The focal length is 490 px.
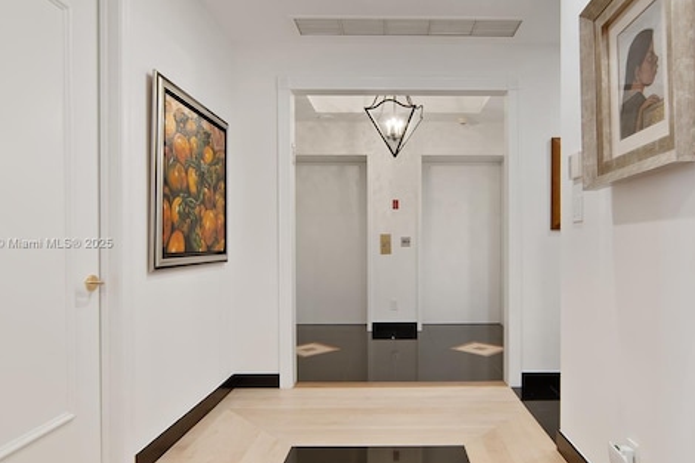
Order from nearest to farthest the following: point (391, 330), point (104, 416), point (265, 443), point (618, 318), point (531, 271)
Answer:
1. point (618, 318)
2. point (104, 416)
3. point (265, 443)
4. point (531, 271)
5. point (391, 330)

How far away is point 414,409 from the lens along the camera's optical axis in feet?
10.4

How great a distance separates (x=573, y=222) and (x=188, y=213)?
2.11 m

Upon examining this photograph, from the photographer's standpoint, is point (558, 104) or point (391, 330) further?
point (391, 330)

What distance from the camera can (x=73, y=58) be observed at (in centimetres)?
212

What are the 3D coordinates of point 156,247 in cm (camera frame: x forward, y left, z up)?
(255, 94, -8)

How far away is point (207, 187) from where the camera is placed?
3279 mm

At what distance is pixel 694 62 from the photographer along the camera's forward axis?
1.27 meters

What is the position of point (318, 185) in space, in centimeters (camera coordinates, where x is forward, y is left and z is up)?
(657, 36, 60)

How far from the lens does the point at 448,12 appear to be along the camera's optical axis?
3.19 m

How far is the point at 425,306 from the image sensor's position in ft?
21.0

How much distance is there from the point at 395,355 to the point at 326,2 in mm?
3129

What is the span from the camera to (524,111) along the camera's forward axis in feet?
12.0

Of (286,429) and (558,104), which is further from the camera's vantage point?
(558,104)

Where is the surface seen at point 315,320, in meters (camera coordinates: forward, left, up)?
(6.59, 0.40, -1.19)

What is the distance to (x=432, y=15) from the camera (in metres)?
3.24

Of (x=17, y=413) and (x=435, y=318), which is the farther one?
(x=435, y=318)

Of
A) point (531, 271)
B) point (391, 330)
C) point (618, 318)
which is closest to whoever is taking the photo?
point (618, 318)

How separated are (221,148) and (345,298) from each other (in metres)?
3.45

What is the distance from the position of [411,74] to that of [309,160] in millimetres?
2928

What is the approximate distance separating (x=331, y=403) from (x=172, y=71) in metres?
2.28

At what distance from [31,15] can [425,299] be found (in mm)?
5274

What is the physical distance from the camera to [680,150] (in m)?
1.28
